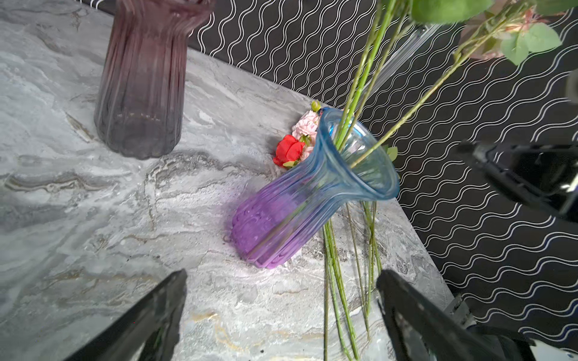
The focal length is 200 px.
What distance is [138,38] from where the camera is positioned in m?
0.193

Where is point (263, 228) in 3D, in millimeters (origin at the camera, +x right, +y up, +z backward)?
(-27, -66, -250)

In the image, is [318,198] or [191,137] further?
[191,137]

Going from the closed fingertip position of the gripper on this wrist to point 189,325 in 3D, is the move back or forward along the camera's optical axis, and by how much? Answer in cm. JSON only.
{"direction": "forward", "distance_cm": 12.9}

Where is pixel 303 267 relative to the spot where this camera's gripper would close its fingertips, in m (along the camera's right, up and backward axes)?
(0.032, -0.105, -0.252)

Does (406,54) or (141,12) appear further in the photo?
(406,54)

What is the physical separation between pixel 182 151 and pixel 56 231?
17.2cm

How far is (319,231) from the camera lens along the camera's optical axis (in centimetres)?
41.5

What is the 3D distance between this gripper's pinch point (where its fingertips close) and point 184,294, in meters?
0.050

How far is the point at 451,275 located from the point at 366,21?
796 mm

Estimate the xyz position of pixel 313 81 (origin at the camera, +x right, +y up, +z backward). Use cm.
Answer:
(10.8, 31.1, -75.4)

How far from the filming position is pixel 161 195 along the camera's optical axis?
0.283 metres

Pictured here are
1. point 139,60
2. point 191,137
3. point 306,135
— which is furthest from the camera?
point 306,135

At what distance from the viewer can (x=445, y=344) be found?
61mm

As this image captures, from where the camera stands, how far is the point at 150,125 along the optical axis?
10.17 inches

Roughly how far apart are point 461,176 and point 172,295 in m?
0.803

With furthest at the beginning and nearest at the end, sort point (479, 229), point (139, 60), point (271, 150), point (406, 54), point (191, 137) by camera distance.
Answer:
point (406, 54)
point (479, 229)
point (271, 150)
point (191, 137)
point (139, 60)

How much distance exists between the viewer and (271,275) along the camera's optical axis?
0.309 meters

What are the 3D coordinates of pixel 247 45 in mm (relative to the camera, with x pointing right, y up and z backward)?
(-109, 335, -578)

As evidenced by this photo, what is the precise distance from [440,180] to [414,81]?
1.177 ft

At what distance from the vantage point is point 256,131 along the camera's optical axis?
481mm

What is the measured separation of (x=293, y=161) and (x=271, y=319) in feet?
0.889

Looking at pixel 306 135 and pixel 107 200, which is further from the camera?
pixel 306 135

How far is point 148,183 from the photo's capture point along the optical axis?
282 millimetres

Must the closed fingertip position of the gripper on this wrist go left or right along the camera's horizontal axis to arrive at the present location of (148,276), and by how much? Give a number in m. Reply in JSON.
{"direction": "left", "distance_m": 0.155}

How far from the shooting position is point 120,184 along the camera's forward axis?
0.262 metres

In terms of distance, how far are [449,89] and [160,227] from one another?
2.896 feet
